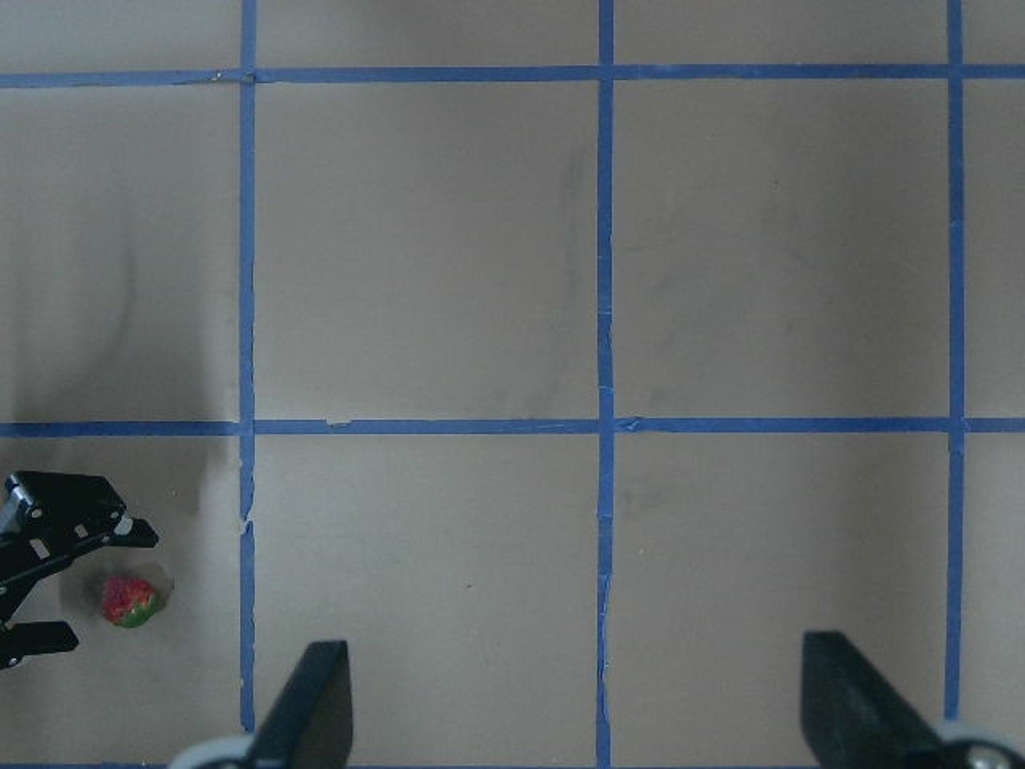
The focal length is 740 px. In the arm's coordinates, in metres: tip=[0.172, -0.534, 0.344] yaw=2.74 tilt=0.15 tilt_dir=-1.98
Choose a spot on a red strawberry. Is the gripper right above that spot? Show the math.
Red strawberry: at (130, 596)
Spot straight below the gripper: (539, 497)
Error right in the image ≈ -0.270 m
Error up in the image ≈ -0.058 m
Image right, in the arm's axes = (cos(yaw), sin(yaw)) = (cos(2.74), sin(2.74)) = (-0.920, 0.391)
Image up, in the arm's axes = (-sin(yaw), cos(yaw)) = (-0.391, -0.920)
Move = error right × image right + error up × image up = -0.270 × (-0.920, 0.391) + (-0.058) × (-0.391, -0.920) = (0.271, -0.052) m
Goal = tip + move = (0.172, -0.534) + (0.271, -0.052) = (0.443, -0.586) m
Distance to move = √(0.271² + (-0.052)²) = 0.276 m
Lined up (within 0.02 m)? 0.276 ≥ 0.02, so no
